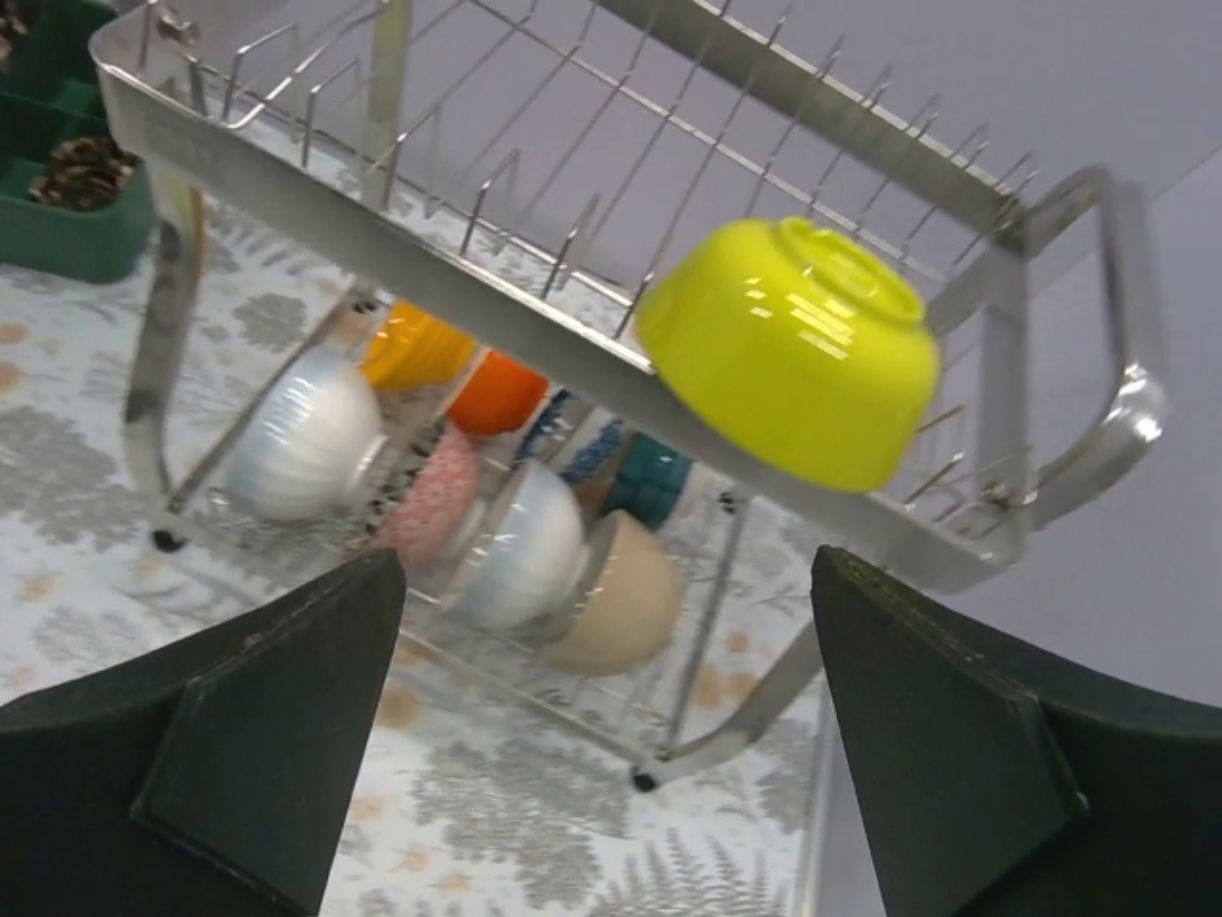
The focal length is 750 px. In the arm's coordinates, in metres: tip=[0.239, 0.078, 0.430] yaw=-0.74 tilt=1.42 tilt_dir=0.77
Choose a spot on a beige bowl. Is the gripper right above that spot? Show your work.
Beige bowl: pixel (625, 600)
Where the gripper would land: (394, 807)
Gap right in the image ~ 0.110 m
Gap up in the image ~ 0.108 m
Image right, in the arm's axes = (cos(yaw), sin(yaw)) = (cos(-0.74), sin(-0.74)) = (0.738, -0.674)
Image up, in the arm's axes = (-sin(yaw), cos(yaw)) = (0.674, 0.738)
Move = gap right * image right + gap up * image up = 0.110 * (0.738, -0.674) + 0.108 * (0.674, 0.738) = (0.154, 0.006) m
Target = tip + move = (0.239, 0.078) + (0.154, 0.006) = (0.393, 0.084) m
Length of the move = sqrt(0.154**2 + 0.006**2) = 0.154 m
Lined up (within 0.02 m)? 0.154 >= 0.02, so no
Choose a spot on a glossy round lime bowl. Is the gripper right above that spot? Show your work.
Glossy round lime bowl: pixel (783, 333)
Where the gripper would land: (394, 807)
Gap right in the image ~ 0.063 m
Gap up in the image ~ 0.091 m
Image right, in the arm's axes = (cos(yaw), sin(yaw)) = (cos(-0.74), sin(-0.74)) = (0.738, -0.674)
Image up, in the arm's axes = (-sin(yaw), cos(yaw)) = (0.674, 0.738)
Move = gap right * image right + gap up * image up = 0.063 * (0.738, -0.674) + 0.091 * (0.674, 0.738) = (0.108, 0.025) m
Target = tip + move = (0.239, 0.078) + (0.108, 0.025) = (0.347, 0.103) m
Length of the move = sqrt(0.108**2 + 0.025**2) = 0.111 m
Lined up (within 0.02 m)? 0.111 >= 0.02, so no
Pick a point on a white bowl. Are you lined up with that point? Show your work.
White bowl: pixel (302, 457)
Where the gripper would land: (394, 807)
Gap right in the image ~ -0.090 m
Gap up in the image ~ 0.171 m
Image right, in the arm's axes = (cos(yaw), sin(yaw)) = (cos(-0.74), sin(-0.74)) = (0.738, -0.674)
Image up, in the arm's axes = (-sin(yaw), cos(yaw)) = (0.674, 0.738)
Move = gap right * image right + gap up * image up = -0.090 * (0.738, -0.674) + 0.171 * (0.674, 0.738) = (0.049, 0.187) m
Target = tip + move = (0.239, 0.078) + (0.049, 0.187) = (0.288, 0.265) m
Length of the move = sqrt(0.049**2 + 0.187**2) = 0.193 m
Lined up (within 0.02 m)? 0.193 >= 0.02, so no
